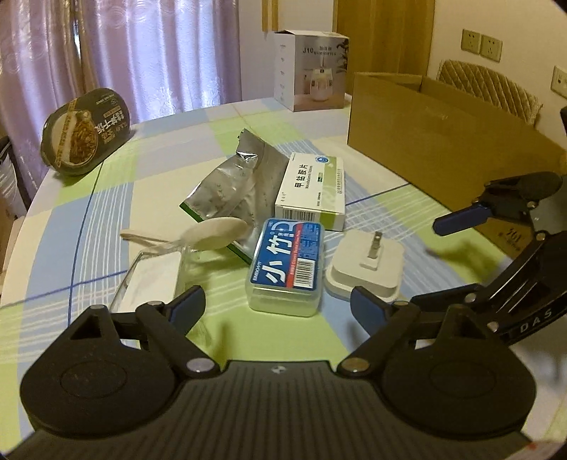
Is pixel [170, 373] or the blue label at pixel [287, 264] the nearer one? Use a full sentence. Of pixel [170, 373] and the blue label at pixel [287, 264], the lower depth value goes to pixel [170, 373].
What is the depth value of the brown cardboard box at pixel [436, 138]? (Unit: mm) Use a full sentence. Judging by eye, the brown cardboard box at pixel [436, 138] is 275 millimetres from the camera.
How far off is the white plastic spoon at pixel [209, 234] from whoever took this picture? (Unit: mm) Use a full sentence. The white plastic spoon at pixel [209, 234] is at a depth of 198 millimetres.
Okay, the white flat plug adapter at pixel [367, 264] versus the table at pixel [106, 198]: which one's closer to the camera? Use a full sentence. Measured from the camera, the closer of the white flat plug adapter at pixel [367, 264] and the table at pixel [106, 198] is the white flat plug adapter.
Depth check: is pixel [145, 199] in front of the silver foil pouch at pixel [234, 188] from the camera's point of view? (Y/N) N.
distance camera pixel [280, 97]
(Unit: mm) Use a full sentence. From the viewpoint of this photo, pixel [280, 97] is 591 millimetres away.
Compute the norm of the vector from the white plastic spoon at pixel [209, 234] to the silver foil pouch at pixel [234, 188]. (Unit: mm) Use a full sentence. The white plastic spoon at pixel [209, 234] and the silver foil pouch at pixel [234, 188] sit about 61 millimetres from each other.
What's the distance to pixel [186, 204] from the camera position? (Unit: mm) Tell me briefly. Pixel [186, 204] appears at a camera distance of 220 millimetres.
